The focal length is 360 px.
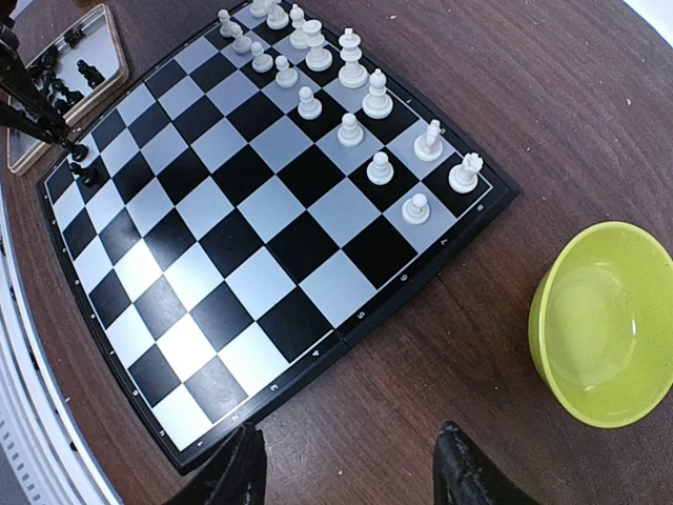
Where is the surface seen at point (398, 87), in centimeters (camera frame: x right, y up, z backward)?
(3.8, 11.0, -22.4)

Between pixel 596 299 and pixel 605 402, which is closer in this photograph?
pixel 605 402

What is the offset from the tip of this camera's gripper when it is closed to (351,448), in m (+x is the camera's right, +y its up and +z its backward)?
(0.004, -0.066, -0.102)

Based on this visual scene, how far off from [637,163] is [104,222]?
0.418 m

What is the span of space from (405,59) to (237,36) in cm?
13.5

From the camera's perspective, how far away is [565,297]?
0.638ft

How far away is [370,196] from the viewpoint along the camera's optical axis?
0.209 m

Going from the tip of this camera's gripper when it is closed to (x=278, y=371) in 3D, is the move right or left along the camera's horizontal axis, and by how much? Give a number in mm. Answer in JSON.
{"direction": "left", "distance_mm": 38}

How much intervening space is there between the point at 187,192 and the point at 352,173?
0.358 feet

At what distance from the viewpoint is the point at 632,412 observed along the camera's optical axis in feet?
0.455

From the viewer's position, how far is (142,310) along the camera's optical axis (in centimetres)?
20.5

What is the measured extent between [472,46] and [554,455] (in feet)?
1.022

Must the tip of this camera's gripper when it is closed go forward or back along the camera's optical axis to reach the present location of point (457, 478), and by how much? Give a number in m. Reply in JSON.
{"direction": "back", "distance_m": 0.024}

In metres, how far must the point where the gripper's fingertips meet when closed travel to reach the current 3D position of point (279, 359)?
0.108

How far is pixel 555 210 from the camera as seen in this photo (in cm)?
21.4

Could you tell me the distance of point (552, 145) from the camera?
22.4 cm

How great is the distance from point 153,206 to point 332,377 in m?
0.163

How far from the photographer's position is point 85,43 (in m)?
0.298

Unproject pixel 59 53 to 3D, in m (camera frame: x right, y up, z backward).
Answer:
(-0.355, 0.248, -0.302)

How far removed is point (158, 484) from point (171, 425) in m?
0.064

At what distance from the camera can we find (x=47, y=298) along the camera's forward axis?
0.763 feet

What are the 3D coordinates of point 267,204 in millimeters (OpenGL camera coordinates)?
(-45, 28, -213)

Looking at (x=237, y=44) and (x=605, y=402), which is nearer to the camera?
(x=605, y=402)

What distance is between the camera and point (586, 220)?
0.211 meters

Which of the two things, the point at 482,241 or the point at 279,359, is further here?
the point at 482,241
